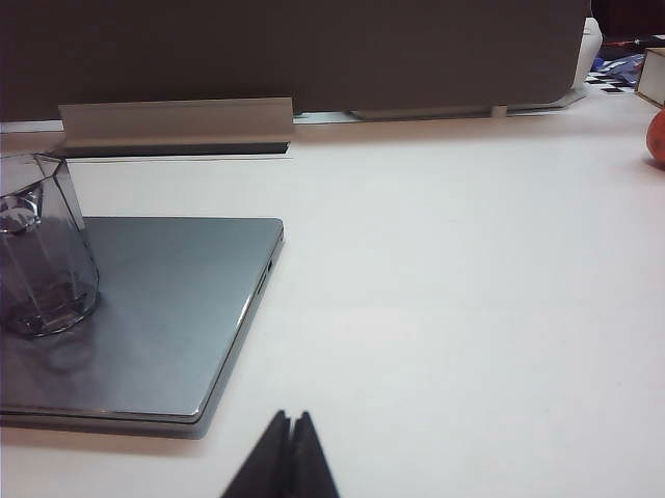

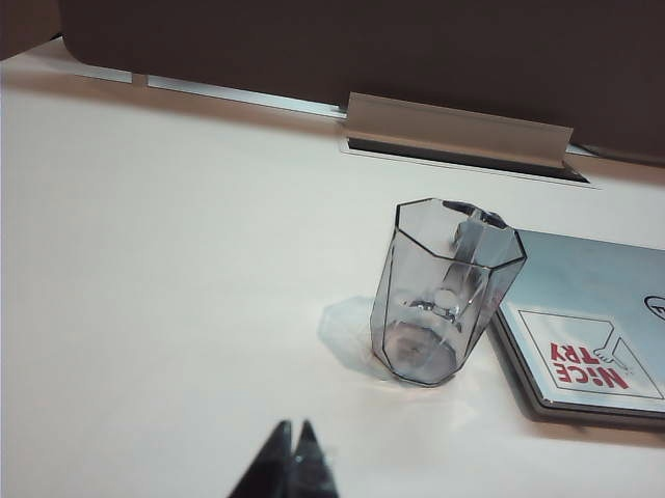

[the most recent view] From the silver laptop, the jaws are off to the left as seen in the photo.
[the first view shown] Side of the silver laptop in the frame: left.
